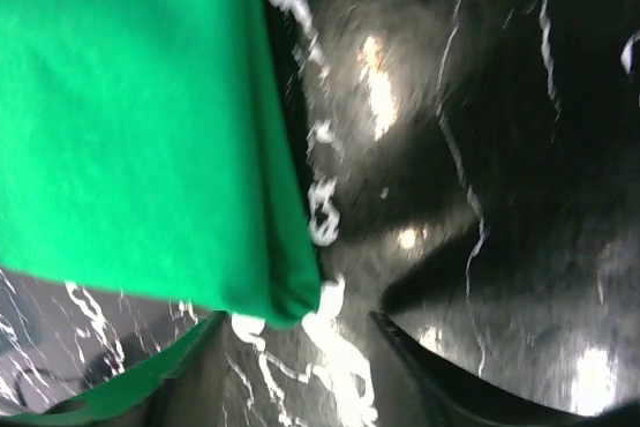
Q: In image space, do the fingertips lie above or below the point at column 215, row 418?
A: In the image, the fingertips are above the point at column 215, row 418.
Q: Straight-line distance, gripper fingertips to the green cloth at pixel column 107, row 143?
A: About 0.083 m from the green cloth at pixel column 107, row 143.
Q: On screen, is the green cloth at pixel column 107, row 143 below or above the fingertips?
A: The green cloth at pixel column 107, row 143 appears above the fingertips in the image.
